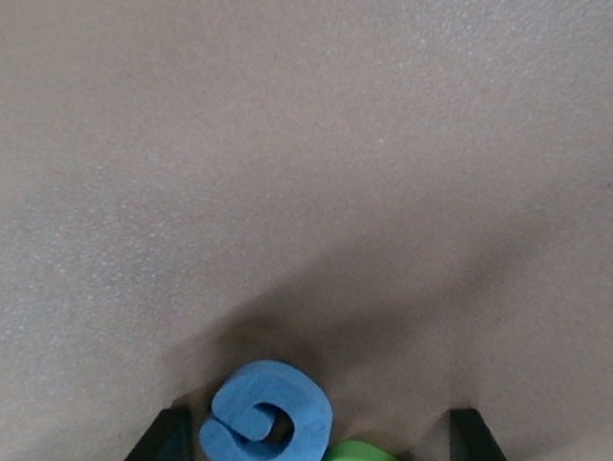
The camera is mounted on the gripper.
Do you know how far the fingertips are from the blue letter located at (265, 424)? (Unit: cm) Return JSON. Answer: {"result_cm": 2.3}
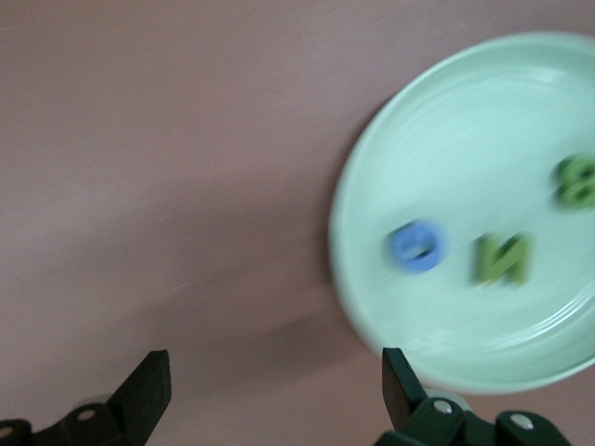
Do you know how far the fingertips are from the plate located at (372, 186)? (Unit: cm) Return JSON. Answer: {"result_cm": 10.7}
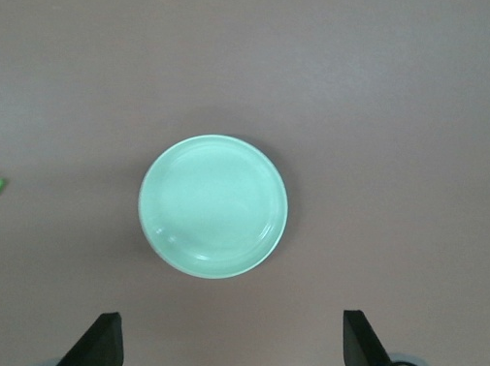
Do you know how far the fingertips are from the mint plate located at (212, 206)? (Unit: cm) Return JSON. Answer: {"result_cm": 36.8}
